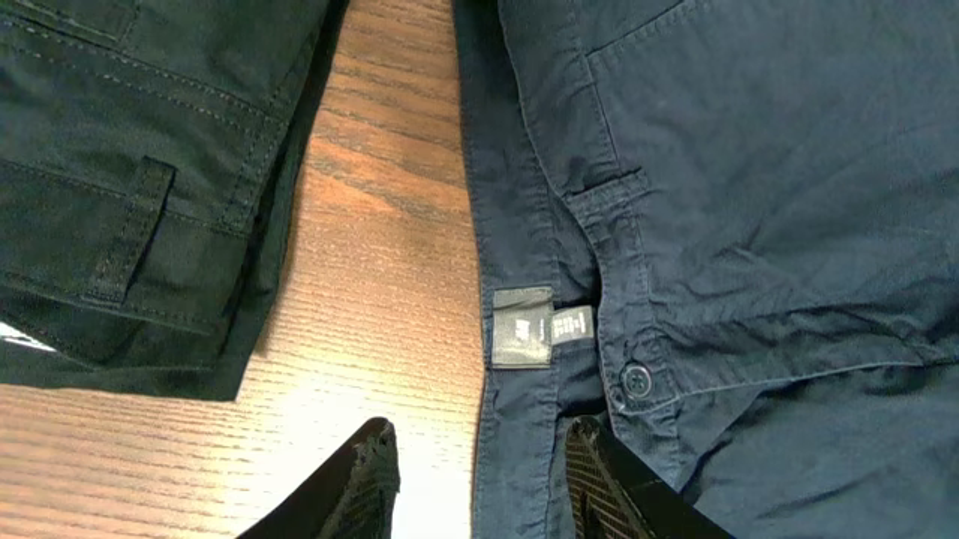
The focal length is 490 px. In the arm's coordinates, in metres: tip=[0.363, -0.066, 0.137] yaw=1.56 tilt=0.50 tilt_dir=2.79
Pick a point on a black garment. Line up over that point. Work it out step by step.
Black garment: at (161, 90)
Where the gripper would land: (426, 342)
Gap right in the image ≈ -0.098 m
Gap up in the image ≈ 0.098 m
Image right, in the arm's axes = (cos(yaw), sin(yaw)) = (cos(1.56), sin(1.56)) = (0.011, 1.000)
Image up, in the arm's axes = (-sin(yaw), cos(yaw)) = (-1.000, 0.011)
Move = gap right × image right + gap up × image up = -0.098 × (0.011, 1.000) + 0.098 × (-1.000, 0.011) = (-0.099, -0.097) m
Goal = tip + move = (0.363, -0.066) + (-0.099, -0.097) = (0.264, -0.163) m
Distance to move = √((-0.099)² + (-0.097)²) = 0.139 m
Lined up before moving (within 0.02 m)? 0.139 ≥ 0.02, so no
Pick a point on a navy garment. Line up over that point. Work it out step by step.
Navy garment: at (711, 139)
Where the gripper would land: (426, 342)
Gap right in the image ≈ 0.151 m
Gap up in the image ≈ 0.108 m
Image right, in the arm's axes = (cos(yaw), sin(yaw)) = (cos(1.56), sin(1.56)) = (0.011, 1.000)
Image up, in the arm's axes = (-sin(yaw), cos(yaw)) = (-1.000, 0.011)
Move = gap right × image right + gap up × image up = 0.151 × (0.011, 1.000) + 0.108 × (-1.000, 0.011) = (-0.106, 0.152) m
Goal = tip + move = (0.363, -0.066) + (-0.106, 0.152) = (0.257, 0.086) m
Distance to move = √((-0.106)² + 0.152²) = 0.185 m
Lined up before moving (within 0.02 m)? 0.185 ≥ 0.02, so no
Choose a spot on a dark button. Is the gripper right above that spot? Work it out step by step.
Dark button: at (637, 381)
Where the gripper would land: (426, 342)
Gap right in the image ≈ 0.101 m
Gap up in the image ≈ -0.018 m
Image right, in the arm's axes = (cos(yaw), sin(yaw)) = (cos(1.56), sin(1.56)) = (0.011, 1.000)
Image up, in the arm's axes = (-sin(yaw), cos(yaw)) = (-1.000, 0.011)
Move = gap right × image right + gap up × image up = 0.101 × (0.011, 1.000) + (-0.018) × (-1.000, 0.011) = (0.019, 0.101) m
Goal = tip + move = (0.363, -0.066) + (0.019, 0.101) = (0.382, 0.035) m
Distance to move = √(0.019² + 0.101²) = 0.103 m
Lined up (within 0.02 m)? 0.103 ≥ 0.02, so no
